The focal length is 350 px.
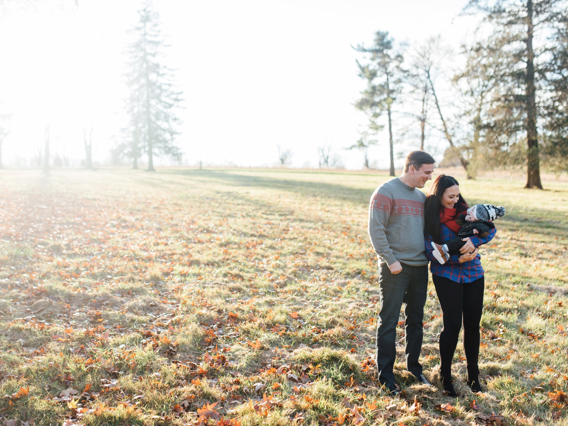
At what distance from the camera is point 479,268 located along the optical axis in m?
3.32

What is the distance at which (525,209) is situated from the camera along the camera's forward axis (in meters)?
13.9

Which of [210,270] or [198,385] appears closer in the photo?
[198,385]

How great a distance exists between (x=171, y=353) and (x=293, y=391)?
5.21 feet

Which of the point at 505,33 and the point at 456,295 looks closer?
the point at 456,295

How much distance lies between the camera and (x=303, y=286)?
21.2ft

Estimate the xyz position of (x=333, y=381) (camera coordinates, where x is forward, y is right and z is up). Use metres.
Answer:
(3.72, 0.53, -1.80)

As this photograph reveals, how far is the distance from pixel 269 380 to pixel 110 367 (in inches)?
70.1

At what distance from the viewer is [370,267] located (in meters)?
7.41

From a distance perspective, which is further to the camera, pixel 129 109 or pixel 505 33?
pixel 129 109

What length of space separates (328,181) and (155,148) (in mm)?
21153

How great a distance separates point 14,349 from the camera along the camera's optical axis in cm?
408

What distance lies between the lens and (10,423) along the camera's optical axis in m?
3.00

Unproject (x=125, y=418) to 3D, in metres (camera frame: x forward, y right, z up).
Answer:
(3.11, -1.42, -1.84)

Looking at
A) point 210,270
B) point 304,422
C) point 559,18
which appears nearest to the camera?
point 304,422

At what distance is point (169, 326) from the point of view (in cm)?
479

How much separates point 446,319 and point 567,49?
20.0m

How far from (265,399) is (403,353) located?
1.88m

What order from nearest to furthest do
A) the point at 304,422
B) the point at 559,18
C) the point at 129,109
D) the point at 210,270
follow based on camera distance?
the point at 304,422 < the point at 210,270 < the point at 559,18 < the point at 129,109

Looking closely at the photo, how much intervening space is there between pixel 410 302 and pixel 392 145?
1269 inches

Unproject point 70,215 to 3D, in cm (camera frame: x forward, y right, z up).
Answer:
(1198, -736, -9)

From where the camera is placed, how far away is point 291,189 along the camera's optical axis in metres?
20.7

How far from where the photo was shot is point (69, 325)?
473 cm
